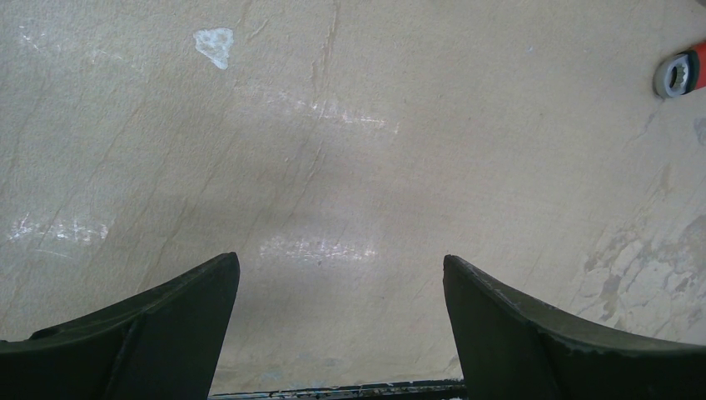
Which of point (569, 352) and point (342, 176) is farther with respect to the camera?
point (342, 176)

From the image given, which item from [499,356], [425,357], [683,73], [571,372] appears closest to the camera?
[571,372]

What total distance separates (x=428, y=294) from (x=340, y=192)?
99 mm

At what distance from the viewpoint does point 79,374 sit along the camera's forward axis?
0.201 feet

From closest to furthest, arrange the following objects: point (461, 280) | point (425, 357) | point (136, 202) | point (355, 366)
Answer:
point (461, 280)
point (136, 202)
point (355, 366)
point (425, 357)

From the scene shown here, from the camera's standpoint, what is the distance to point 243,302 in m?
0.193

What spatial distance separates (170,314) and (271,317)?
0.380 ft

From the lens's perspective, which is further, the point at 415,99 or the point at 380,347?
the point at 380,347

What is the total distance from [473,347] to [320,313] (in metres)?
0.121

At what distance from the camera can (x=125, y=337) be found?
7.3 cm

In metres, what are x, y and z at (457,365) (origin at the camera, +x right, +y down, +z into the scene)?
(0.076, 0.125, 0.273)

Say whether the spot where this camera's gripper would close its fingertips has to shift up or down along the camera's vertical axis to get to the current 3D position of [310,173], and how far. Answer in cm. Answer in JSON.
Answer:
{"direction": "up", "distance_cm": 3.9}

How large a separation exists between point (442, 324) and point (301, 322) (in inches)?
4.13

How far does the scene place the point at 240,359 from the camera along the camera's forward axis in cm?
20.0

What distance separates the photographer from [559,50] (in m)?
0.240

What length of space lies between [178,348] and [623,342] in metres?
0.101

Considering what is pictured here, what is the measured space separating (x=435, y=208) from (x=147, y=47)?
173mm

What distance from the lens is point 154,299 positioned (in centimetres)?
9.3

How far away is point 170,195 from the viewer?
166mm

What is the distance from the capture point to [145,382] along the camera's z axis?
8.1 centimetres

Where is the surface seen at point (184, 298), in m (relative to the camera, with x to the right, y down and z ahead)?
(-0.048, 0.027, 0.099)

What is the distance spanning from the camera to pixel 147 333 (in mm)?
81

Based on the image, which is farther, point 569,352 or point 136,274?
point 136,274

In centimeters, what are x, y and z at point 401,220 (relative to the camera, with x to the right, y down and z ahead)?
(2.7, 1.2, 22.1)

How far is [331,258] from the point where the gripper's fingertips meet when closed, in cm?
6.1

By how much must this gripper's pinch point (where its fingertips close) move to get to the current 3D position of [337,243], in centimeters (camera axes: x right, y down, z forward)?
(-0.4, 0.0, 5.9)

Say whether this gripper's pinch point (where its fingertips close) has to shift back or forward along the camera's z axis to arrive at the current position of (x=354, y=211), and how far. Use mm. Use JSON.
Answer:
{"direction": "forward", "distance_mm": 58}
